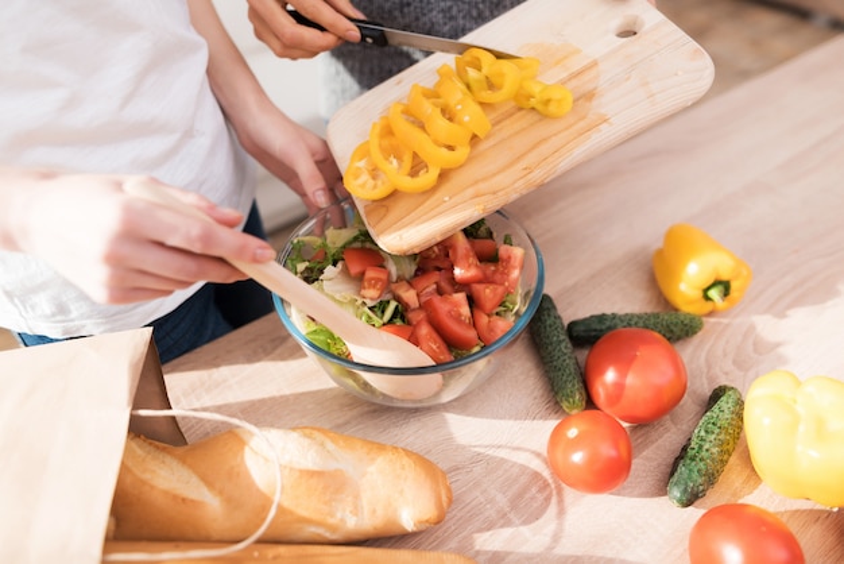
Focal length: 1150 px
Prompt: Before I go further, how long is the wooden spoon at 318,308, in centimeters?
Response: ~29.2 cm

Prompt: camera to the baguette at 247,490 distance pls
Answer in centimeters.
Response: ~85.1 cm

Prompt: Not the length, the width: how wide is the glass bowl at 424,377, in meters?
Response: ~0.200 m

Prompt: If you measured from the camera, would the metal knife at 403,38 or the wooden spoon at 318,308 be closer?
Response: the wooden spoon

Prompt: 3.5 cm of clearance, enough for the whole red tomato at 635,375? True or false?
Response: false

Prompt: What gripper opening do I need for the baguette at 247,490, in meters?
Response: ~0.082 m

